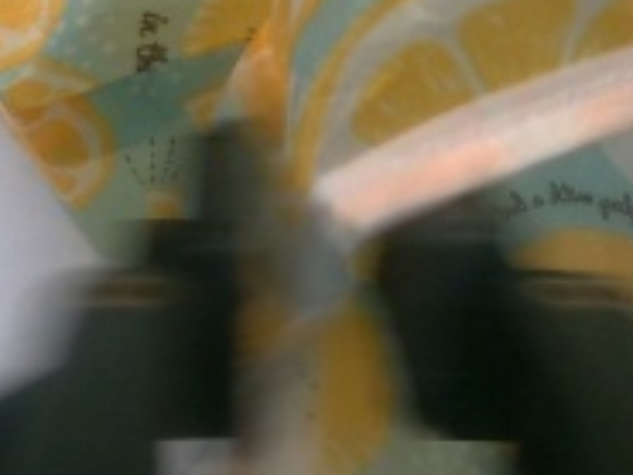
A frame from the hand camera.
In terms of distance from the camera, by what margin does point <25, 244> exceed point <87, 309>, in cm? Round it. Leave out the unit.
10

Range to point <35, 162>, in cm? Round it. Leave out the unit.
18

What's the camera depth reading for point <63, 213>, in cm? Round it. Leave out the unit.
18

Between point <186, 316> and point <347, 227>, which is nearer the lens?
point <186, 316>

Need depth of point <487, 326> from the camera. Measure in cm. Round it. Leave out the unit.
9

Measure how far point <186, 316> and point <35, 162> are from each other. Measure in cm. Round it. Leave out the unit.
11

